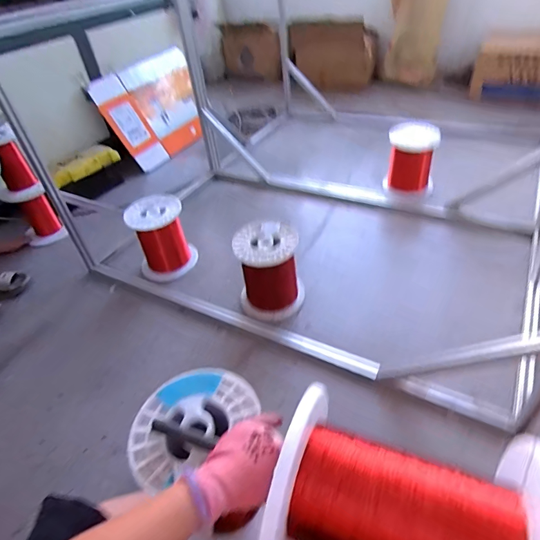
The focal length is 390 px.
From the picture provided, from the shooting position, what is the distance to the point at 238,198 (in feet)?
5.62

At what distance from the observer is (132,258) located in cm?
145.4

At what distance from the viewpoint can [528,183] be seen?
4.671 ft

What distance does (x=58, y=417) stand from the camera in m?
1.02

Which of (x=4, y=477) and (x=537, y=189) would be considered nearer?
(x=4, y=477)

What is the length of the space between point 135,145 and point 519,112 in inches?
83.71

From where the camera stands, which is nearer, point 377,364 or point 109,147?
point 377,364

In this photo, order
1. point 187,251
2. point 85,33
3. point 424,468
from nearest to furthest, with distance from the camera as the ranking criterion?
point 424,468
point 187,251
point 85,33

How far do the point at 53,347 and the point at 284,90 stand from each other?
1844 millimetres

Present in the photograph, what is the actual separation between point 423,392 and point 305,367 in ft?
0.97

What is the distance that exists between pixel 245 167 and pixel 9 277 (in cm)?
108.2

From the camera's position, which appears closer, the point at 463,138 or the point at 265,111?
the point at 463,138

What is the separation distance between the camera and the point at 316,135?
217.9 cm

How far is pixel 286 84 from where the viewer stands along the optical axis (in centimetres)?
226.3

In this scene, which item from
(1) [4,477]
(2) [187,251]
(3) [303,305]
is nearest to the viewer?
(1) [4,477]

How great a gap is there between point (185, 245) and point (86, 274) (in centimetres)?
37.4

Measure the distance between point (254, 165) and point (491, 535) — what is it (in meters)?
1.73

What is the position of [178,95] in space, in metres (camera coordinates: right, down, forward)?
(-0.562, -1.066, 2.360)

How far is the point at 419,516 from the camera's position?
34.6 centimetres

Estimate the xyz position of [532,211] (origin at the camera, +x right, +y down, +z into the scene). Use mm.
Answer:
(949, -211, 1394)

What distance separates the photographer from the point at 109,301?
132.9 cm

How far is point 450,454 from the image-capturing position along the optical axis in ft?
2.94

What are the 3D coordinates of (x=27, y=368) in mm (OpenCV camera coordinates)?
(-748, 303, 1189)
